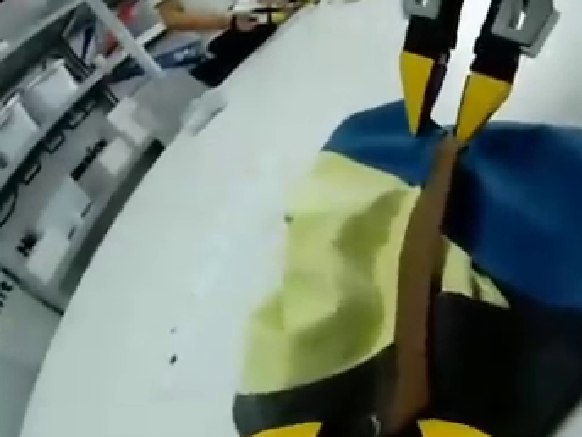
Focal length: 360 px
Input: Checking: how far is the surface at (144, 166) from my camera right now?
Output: about 249.4 cm
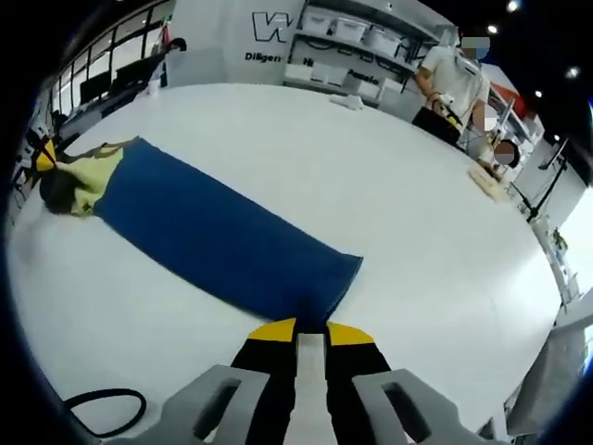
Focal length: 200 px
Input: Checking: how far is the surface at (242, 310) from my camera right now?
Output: about 13.2 cm
